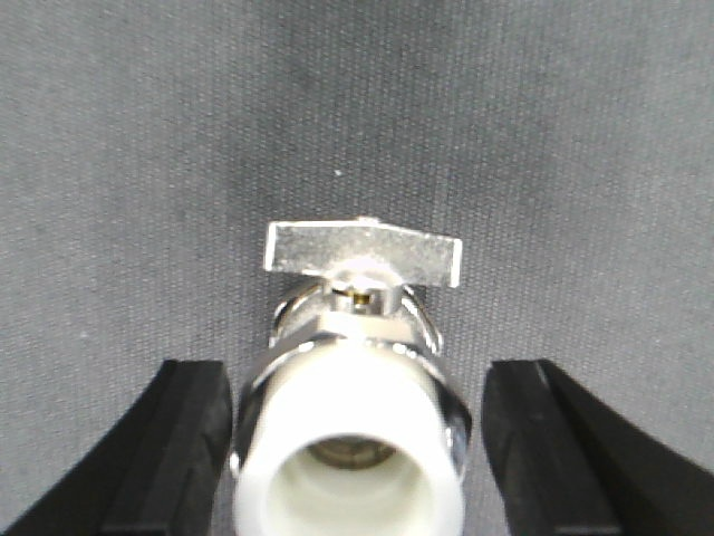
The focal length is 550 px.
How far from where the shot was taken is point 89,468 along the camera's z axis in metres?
0.078

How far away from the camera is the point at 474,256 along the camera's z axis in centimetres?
18.3

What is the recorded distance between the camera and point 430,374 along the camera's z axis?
10.2 cm

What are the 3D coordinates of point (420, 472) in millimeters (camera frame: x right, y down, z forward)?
(12, 41, 102)

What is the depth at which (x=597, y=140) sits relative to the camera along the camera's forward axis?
0.568ft

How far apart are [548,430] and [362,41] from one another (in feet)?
0.402

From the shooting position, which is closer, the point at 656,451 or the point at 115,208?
the point at 656,451

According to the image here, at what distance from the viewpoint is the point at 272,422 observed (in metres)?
0.093

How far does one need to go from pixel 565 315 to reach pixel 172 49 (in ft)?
0.491

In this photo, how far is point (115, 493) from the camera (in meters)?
0.073

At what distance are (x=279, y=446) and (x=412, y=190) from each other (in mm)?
107

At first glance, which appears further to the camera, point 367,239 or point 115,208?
point 115,208

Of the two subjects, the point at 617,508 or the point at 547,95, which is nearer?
the point at 617,508

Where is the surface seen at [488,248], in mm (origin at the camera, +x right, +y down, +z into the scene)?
(44, 0, 183)

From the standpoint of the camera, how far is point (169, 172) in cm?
17.7

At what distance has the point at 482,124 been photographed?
0.568ft

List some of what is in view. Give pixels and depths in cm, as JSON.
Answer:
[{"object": "valve", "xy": [336, 392], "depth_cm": 9.4}]
